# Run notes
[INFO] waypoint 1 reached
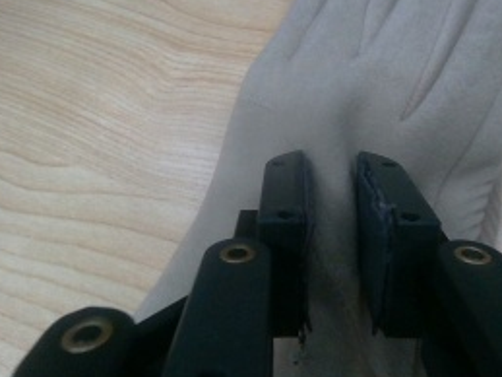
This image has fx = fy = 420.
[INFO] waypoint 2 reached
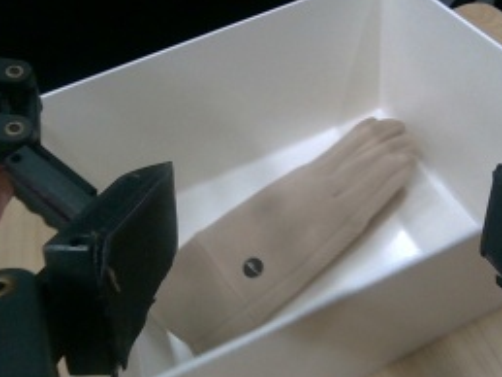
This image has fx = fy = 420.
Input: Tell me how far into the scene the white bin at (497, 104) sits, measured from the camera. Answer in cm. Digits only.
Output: 23.6
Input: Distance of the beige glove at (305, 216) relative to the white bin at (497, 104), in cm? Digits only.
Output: 15.1
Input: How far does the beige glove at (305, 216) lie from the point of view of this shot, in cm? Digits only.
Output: 31.8
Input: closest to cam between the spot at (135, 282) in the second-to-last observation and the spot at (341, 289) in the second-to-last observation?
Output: spot at (341, 289) in the second-to-last observation
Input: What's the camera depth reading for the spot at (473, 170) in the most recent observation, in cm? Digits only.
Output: 28.4
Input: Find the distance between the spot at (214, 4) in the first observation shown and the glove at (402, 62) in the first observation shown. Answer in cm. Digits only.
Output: 10.6
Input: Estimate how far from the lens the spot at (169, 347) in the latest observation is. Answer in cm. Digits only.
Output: 30.5
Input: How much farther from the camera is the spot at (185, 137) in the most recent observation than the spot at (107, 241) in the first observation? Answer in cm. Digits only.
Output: 21.3
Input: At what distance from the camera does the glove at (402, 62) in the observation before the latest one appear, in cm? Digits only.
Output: 11.1
